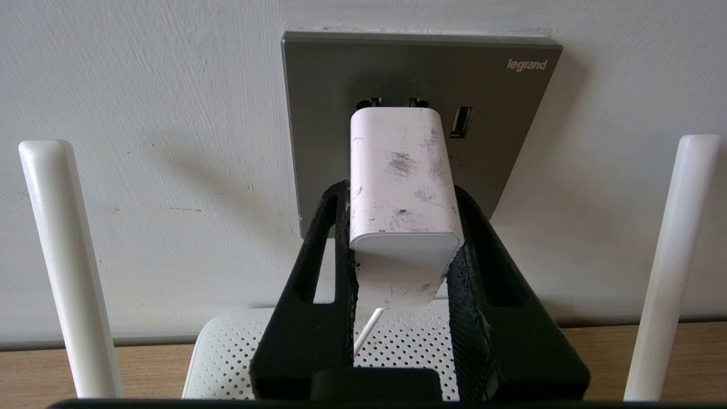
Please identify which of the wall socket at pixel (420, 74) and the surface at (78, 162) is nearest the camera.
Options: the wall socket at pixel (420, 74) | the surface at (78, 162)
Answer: the wall socket at pixel (420, 74)
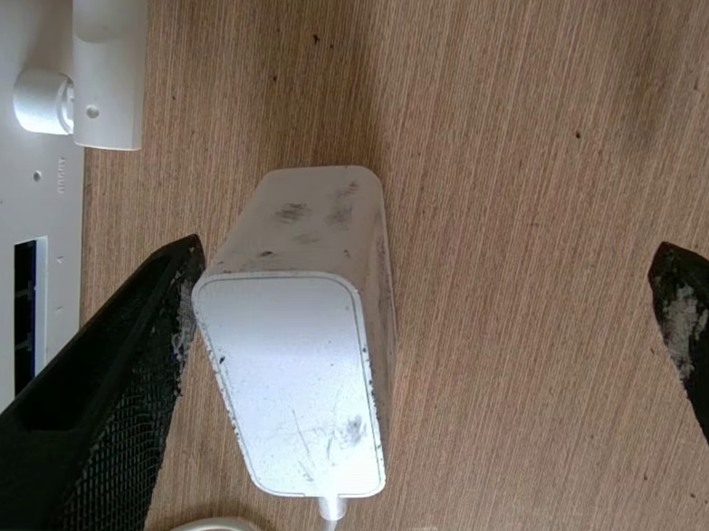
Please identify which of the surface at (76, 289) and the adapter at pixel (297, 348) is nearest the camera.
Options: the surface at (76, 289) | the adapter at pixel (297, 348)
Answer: the adapter at pixel (297, 348)
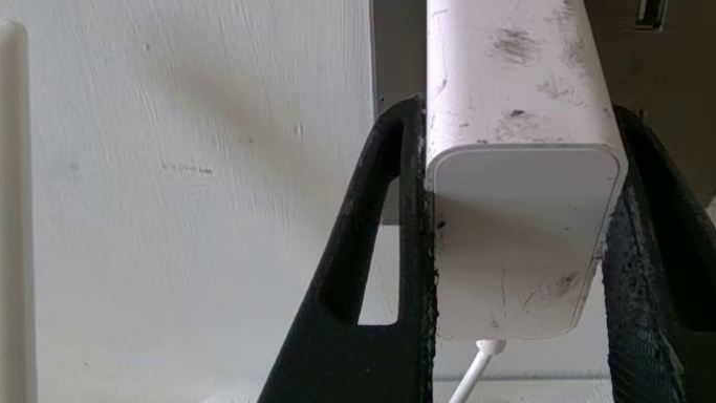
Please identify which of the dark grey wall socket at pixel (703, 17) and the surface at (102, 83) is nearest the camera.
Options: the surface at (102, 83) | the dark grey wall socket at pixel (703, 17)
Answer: the dark grey wall socket at pixel (703, 17)
